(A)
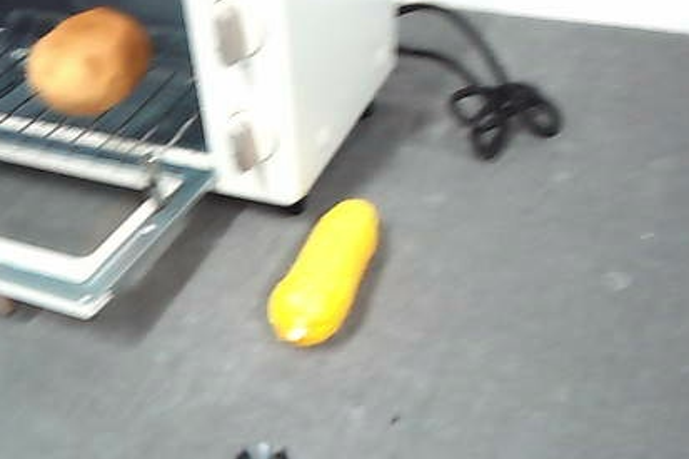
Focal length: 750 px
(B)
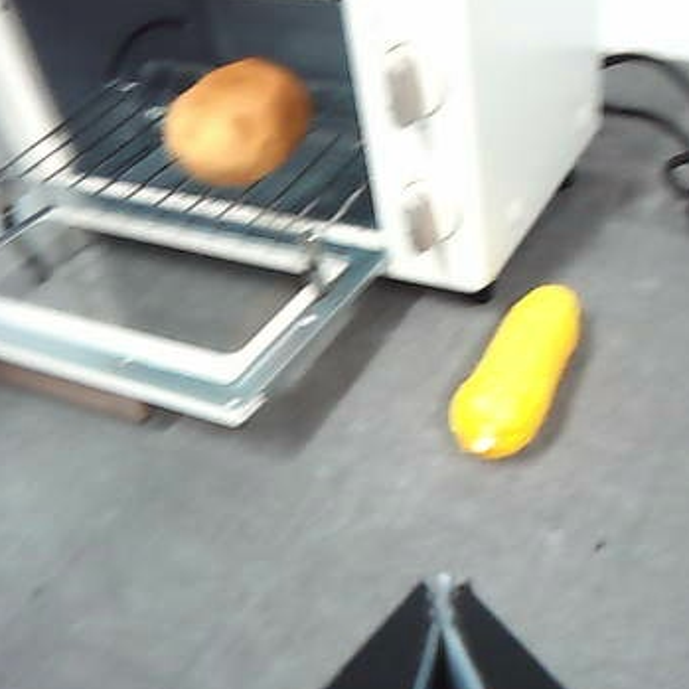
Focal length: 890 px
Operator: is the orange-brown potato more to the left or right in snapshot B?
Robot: left
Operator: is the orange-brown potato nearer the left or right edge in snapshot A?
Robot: left
